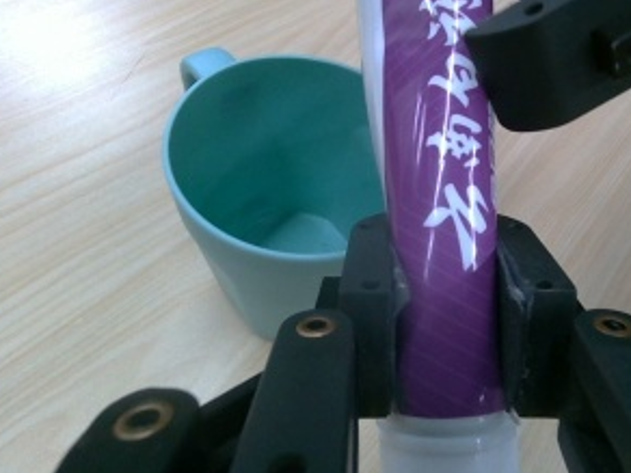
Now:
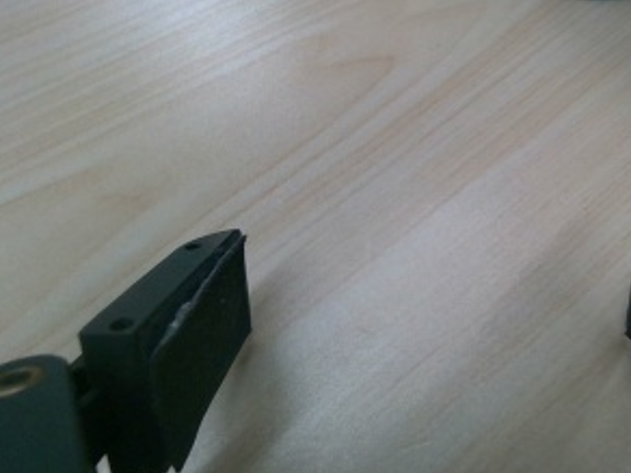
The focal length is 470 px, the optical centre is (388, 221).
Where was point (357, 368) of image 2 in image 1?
out of view
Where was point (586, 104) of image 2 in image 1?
hidden
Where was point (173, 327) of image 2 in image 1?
on the gripper
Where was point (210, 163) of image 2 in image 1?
out of view
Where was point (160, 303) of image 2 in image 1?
on the gripper
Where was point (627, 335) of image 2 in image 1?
out of view
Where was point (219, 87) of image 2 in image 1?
out of view
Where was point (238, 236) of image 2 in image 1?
on the gripper
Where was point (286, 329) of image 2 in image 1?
out of view
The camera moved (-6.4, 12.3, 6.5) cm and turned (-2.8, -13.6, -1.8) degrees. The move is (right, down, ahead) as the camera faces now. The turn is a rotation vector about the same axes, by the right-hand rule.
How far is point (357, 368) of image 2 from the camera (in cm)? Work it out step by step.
Same point in image 1: out of view, so can't triangulate
Estimated depth ≈ 10.3 cm
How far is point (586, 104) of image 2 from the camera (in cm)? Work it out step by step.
Same point in image 1: hidden, so can't triangulate
Estimated depth ≈ 14.1 cm
